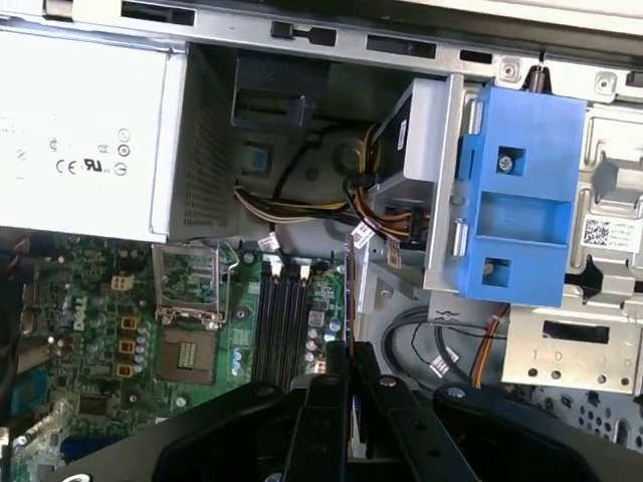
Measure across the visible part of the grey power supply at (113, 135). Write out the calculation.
Actual size ≈ 7.6 cm
Edge pixels: (104, 236), (122, 45)
Size in the image = √((122 − 104)² + (236 − 45)²) = 192 px
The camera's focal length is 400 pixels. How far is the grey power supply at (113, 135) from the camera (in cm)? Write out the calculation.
Depth = focal length × actual size / size in the image = 400 × 7.6 / 192 = 15.8 cm
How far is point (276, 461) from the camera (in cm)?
10.8
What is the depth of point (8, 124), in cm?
15.6
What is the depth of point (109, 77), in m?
0.156
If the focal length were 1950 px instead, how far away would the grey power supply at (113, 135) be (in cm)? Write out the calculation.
Depth = focal length × actual size / size in the image = 1950 × 7.6 / 192 = 77.2 cm
